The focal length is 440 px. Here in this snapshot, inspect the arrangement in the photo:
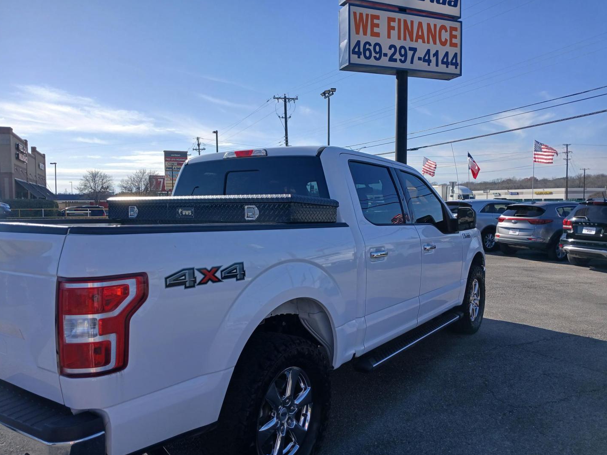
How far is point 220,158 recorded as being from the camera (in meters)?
4.14

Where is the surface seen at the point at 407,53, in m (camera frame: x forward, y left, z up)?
(12.23, -2.87, 4.78)

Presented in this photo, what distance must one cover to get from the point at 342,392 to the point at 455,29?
12.0m

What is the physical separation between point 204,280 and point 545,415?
10.1 feet

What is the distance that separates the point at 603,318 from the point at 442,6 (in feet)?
31.6

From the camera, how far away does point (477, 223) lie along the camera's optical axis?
1484cm

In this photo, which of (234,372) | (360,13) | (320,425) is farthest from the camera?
(360,13)

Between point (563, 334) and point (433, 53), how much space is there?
9.26 meters

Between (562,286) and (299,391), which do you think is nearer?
(299,391)

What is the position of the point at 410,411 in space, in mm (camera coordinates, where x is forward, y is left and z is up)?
(3579, -857, -1482)

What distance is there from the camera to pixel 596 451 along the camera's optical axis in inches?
120

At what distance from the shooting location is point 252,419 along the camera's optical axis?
2240 millimetres

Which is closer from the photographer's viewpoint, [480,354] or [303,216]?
[303,216]

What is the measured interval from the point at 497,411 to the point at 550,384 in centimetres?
92

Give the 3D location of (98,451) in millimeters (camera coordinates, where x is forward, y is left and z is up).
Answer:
(1668, 769, -842)

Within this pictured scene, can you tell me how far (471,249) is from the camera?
17.8 feet

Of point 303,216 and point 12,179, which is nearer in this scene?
point 303,216

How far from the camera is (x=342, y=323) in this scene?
305 cm

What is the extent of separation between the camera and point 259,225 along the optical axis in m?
2.47

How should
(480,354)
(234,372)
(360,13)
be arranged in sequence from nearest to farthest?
(234,372)
(480,354)
(360,13)

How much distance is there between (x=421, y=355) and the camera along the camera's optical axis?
4.89 m

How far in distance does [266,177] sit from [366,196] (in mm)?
875

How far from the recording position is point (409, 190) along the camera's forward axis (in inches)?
171
